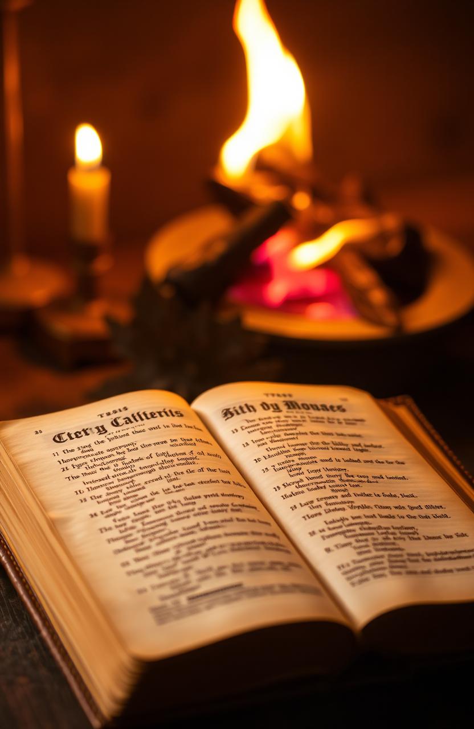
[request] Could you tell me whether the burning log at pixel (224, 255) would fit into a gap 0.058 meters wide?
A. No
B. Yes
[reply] B. Yes
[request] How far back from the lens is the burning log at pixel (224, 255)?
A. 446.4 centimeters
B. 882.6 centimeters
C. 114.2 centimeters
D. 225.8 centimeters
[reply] C. 114.2 centimeters
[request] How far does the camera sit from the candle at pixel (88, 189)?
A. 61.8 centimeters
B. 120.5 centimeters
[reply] B. 120.5 centimeters
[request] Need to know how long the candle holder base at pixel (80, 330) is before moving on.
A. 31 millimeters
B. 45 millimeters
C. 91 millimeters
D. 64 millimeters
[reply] C. 91 millimeters
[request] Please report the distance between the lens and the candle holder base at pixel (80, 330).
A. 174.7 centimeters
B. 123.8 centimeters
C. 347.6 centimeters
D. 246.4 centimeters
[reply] B. 123.8 centimeters
